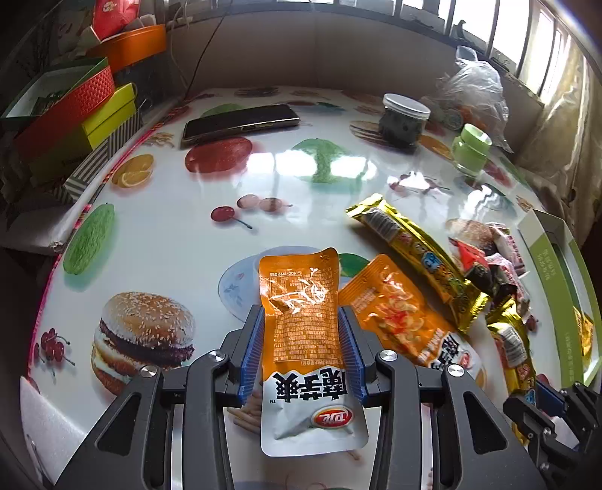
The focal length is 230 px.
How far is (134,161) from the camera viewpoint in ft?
0.782

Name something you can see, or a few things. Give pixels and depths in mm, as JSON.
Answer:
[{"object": "counter", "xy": [180, 242], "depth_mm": 169}, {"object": "gold bar", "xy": [417, 256], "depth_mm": 150}, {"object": "phone", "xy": [241, 122], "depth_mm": 269}, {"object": "orange pouch", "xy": [301, 321], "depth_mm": 121}]

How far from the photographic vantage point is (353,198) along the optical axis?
0.670 ft

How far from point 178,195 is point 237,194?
0.062 m

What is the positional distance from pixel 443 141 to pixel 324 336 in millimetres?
391

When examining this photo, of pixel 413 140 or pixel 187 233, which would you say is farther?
pixel 413 140

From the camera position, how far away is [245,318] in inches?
5.48

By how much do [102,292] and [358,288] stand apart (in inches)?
7.88

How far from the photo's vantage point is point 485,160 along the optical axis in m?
0.232

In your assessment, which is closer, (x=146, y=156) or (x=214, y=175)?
(x=214, y=175)

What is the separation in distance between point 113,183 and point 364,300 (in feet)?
1.008

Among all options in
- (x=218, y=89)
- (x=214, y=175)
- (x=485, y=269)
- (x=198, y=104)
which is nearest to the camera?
(x=485, y=269)

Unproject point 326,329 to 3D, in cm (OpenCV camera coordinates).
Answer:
(1.4, 4.1, 11.8)

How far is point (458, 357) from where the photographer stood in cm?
12.0

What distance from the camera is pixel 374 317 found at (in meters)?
0.135

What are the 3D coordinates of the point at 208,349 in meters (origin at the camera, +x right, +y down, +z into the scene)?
(-0.056, 0.059, 0.126)

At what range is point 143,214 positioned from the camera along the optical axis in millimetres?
184

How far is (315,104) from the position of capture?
0.342 metres
